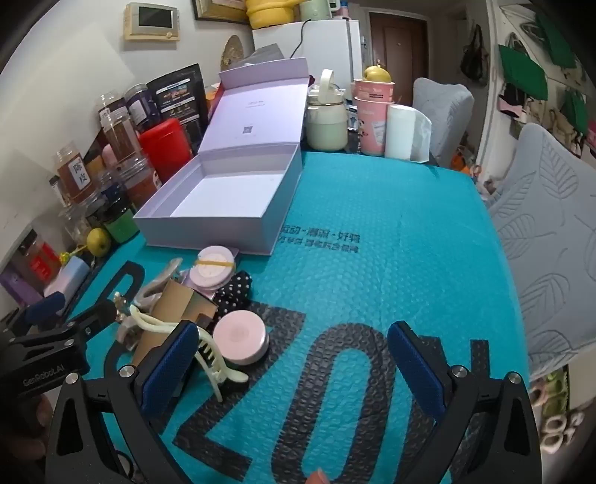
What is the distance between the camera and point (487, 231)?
0.256 metres

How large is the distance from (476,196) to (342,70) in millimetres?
886

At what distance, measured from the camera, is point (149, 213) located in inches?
12.57

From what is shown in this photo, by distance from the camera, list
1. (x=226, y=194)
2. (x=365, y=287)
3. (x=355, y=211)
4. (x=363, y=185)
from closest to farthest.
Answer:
1. (x=365, y=287)
2. (x=355, y=211)
3. (x=363, y=185)
4. (x=226, y=194)

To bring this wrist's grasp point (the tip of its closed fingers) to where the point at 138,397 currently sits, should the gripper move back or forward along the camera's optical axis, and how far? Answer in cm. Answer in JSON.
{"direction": "back", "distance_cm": 7.7}

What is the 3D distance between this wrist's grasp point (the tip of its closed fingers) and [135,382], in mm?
93

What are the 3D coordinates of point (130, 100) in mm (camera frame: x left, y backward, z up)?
(355, -319, 336)

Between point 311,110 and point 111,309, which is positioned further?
point 311,110

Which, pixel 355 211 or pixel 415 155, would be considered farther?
pixel 415 155

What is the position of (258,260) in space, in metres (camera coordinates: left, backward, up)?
(0.043, -0.276, -0.008)

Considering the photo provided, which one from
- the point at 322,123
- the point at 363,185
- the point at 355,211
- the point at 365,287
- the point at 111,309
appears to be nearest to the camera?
the point at 111,309

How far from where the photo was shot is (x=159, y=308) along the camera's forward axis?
0.180 m

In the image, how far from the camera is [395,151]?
0.418 m

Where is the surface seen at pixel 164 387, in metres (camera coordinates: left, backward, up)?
(0.050, -0.067, -0.052)

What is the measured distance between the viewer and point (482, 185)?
1.341 meters

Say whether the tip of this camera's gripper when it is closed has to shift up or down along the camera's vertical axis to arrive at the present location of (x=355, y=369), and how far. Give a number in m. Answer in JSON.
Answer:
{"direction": "down", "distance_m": 0.063}

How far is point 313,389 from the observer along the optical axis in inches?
6.63

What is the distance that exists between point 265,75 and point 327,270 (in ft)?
1.612

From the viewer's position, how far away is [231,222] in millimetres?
252

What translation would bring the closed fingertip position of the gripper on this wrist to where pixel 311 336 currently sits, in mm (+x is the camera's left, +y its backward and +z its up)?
(-16, -74, -40)

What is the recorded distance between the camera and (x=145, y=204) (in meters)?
0.310

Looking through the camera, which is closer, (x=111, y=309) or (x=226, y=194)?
(x=111, y=309)

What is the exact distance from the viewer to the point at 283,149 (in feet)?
1.286

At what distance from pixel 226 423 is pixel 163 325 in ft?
0.329

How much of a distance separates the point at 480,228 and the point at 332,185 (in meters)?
0.255

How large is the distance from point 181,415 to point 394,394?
0.627 ft

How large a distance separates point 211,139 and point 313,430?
51.8 cm
